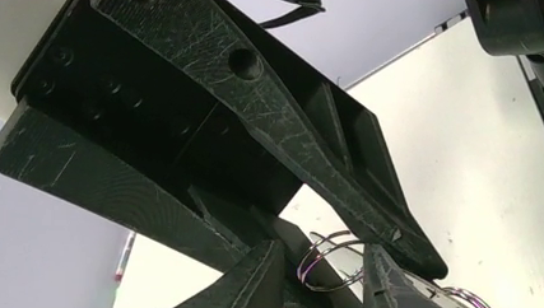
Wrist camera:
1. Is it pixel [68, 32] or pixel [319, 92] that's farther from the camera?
pixel [319, 92]
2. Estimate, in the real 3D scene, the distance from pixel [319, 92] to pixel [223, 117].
3.3 cm
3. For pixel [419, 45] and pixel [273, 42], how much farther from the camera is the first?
58.2 cm
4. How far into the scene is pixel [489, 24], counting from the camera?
43.9 cm
